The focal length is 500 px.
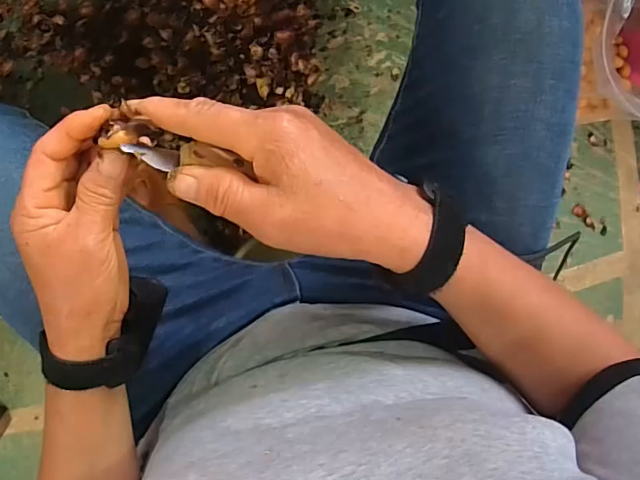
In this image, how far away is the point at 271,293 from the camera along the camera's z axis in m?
0.409

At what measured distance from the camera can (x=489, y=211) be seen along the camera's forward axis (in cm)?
34.6

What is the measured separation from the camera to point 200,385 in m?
0.344

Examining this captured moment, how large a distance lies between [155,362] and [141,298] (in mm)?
75

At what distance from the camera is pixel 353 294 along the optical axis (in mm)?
389

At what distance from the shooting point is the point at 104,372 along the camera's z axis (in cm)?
27.7

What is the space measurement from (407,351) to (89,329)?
202 millimetres

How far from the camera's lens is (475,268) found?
0.869 ft

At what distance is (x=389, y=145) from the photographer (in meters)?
0.393

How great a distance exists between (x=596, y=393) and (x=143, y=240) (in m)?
0.361

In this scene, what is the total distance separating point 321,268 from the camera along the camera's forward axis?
1.411 ft

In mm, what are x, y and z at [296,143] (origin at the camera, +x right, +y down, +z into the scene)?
(-10, -45, 232)

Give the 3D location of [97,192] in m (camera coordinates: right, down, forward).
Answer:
(-0.117, -0.027, 0.248)

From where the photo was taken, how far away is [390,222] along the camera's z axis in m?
0.247

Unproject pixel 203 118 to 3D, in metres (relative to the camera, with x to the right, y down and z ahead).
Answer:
(-0.055, -0.060, 0.236)
